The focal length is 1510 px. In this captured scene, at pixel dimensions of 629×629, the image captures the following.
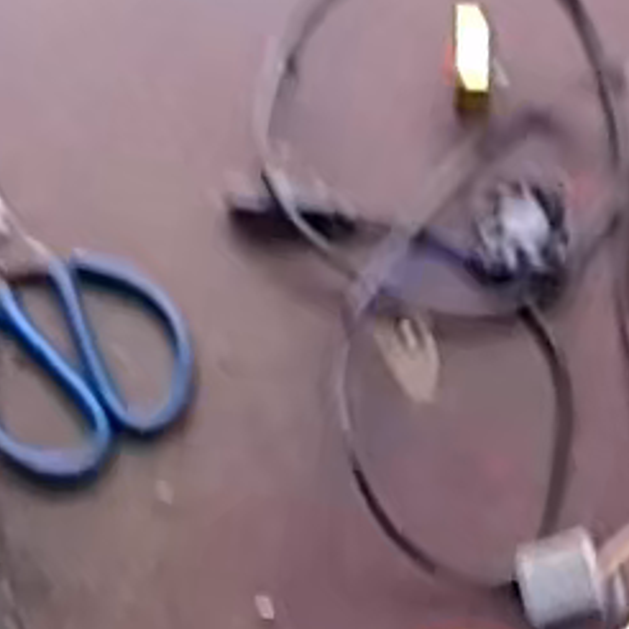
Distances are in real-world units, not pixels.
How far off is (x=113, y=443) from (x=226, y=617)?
10.5cm

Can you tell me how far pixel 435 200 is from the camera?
0.797m

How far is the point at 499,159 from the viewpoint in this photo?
2.642 ft

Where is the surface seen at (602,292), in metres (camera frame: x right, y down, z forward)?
(0.151, -0.011, 0.791)

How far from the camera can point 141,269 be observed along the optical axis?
31.30 inches

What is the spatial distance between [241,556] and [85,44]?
0.296 meters

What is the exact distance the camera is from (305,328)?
0.775 meters

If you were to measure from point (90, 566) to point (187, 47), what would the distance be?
11.32 inches

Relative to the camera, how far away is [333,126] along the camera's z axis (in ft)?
2.658

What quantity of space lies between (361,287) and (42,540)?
208 millimetres

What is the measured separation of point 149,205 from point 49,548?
0.620 ft

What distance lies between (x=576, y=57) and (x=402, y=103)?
0.098 meters

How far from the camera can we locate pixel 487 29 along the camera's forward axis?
78.4 centimetres

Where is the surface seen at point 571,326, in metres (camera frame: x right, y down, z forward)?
(0.134, 0.006, 0.786)

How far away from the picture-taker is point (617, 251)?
79.8 cm

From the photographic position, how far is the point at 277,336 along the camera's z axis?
0.781 m

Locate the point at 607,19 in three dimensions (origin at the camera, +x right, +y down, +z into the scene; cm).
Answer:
(16.0, -16.1, 82.5)

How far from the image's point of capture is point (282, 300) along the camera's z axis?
78.4 centimetres
